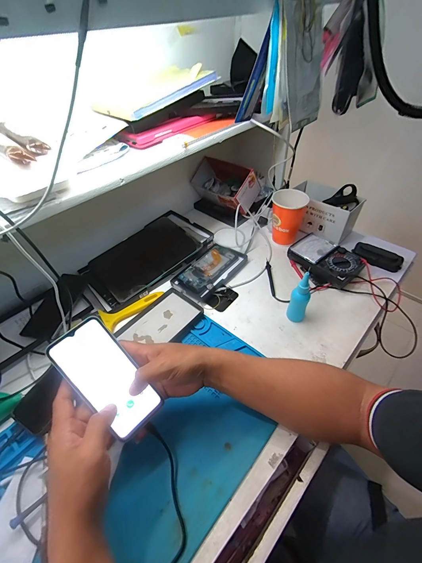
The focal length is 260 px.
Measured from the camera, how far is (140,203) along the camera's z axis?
0.731m

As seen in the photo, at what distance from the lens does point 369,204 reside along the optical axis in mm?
1184

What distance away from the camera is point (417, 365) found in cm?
119.0

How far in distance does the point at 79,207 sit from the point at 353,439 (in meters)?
0.721

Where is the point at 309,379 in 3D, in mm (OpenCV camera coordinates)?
(137, 136, 363)

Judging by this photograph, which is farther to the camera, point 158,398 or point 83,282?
point 83,282

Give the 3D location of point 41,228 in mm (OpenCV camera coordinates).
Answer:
(-385, -121, 595)

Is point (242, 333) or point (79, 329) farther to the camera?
point (242, 333)

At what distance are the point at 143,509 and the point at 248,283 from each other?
0.439 metres

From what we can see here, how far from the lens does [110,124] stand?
18.57 inches

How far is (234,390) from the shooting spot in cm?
37.4

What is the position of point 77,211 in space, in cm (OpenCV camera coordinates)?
(-33.3, -17.3, 65.1)

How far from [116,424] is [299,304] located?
36.5 centimetres

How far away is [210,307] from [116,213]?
375 mm

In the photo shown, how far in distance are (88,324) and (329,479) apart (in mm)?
501

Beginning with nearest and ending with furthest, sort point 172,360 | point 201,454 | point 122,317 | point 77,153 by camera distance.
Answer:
point 172,360 → point 201,454 → point 77,153 → point 122,317

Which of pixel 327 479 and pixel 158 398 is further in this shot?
pixel 327 479

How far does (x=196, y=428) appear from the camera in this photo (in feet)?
1.350

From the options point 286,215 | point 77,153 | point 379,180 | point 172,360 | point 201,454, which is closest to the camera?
point 172,360

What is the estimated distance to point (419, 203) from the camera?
1.047 metres

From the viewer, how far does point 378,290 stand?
55.2 cm

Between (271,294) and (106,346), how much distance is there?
1.198 feet

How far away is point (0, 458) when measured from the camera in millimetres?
390
